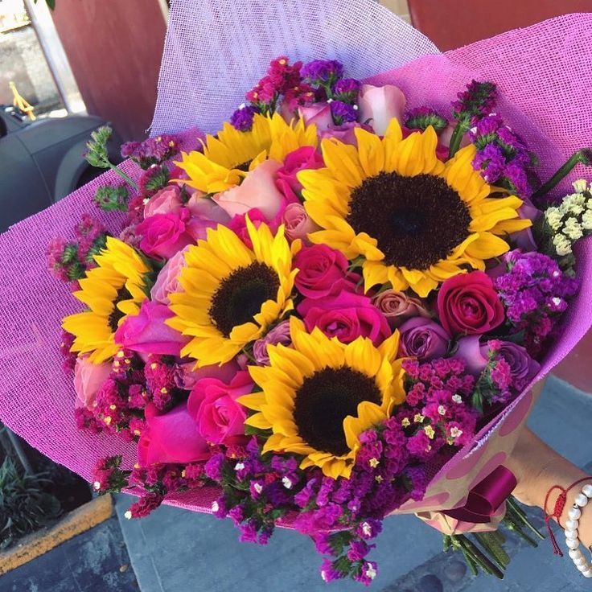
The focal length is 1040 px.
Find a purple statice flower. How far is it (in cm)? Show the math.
Position in the image: (534, 295)
Edge pixels: (530, 252), (537, 353)
Size in pixels = √((537 - 530)² + (353 - 252)²) = 101 px
True size ≈ 5.8 cm
Depth = focal length · true size / size in pixels = 1040 · 5.8 / 101 = 59.7 cm
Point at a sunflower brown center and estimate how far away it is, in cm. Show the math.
Position in the image: (409, 217)
Edge pixels: (350, 201), (467, 235)
Size in pixels = √((467 - 350)² + (235 - 201)²) = 122 px
True size ≈ 7.4 cm
Depth = focal length · true size / size in pixels = 1040 · 7.4 / 122 = 63.1 cm
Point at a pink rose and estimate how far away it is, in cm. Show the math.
Position in the image: (345, 317)
Edge pixels: (298, 307), (389, 327)
Size in pixels = √((389 - 298)² + (327 - 307)²) = 93 px
True size ≈ 5.4 cm
Depth = focal length · true size / size in pixels = 1040 · 5.4 / 93 = 60.4 cm
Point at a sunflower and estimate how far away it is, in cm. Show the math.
Position in the image: (407, 209)
Edge pixels: (298, 177), (529, 225)
Size in pixels = √((529 - 298)² + (225 - 177)²) = 236 px
True size ≈ 14.4 cm
Depth = focal length · true size / size in pixels = 1040 · 14.4 / 236 = 63.5 cm
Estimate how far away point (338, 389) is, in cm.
60.2
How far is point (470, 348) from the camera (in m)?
0.597
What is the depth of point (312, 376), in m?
0.609
